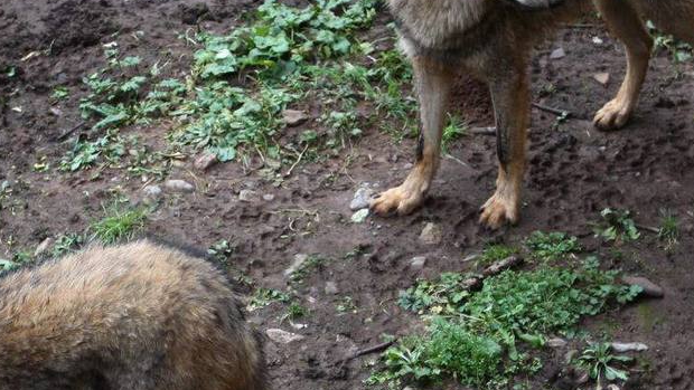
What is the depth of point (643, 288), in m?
5.945
